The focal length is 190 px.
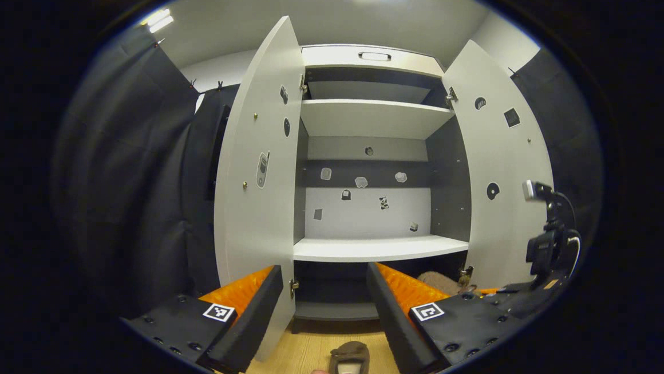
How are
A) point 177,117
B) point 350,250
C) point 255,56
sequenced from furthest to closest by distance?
1. point 177,117
2. point 350,250
3. point 255,56

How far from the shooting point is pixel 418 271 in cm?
63.1

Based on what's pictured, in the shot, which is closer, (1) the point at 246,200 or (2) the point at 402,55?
(1) the point at 246,200

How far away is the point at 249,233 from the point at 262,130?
163 millimetres

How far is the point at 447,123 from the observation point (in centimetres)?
52.2

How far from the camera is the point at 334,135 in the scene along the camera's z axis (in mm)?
757

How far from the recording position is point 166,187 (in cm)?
66.6

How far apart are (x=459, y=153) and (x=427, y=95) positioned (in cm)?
35.0

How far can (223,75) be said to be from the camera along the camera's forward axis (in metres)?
1.022

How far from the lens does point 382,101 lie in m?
0.495

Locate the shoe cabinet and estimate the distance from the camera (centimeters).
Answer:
[371, 146], 74.5 centimeters

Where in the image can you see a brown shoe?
(349, 363)

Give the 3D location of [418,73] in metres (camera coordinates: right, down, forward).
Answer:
(0.319, -0.461, 0.483)

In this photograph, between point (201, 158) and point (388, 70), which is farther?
point (201, 158)

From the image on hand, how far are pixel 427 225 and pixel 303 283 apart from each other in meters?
0.583

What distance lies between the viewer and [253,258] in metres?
0.209

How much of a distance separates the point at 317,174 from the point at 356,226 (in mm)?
290

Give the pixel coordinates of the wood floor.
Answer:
(308,352)

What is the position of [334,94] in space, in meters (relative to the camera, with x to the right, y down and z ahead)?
(0.015, -0.449, 0.691)

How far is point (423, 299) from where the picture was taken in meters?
0.084
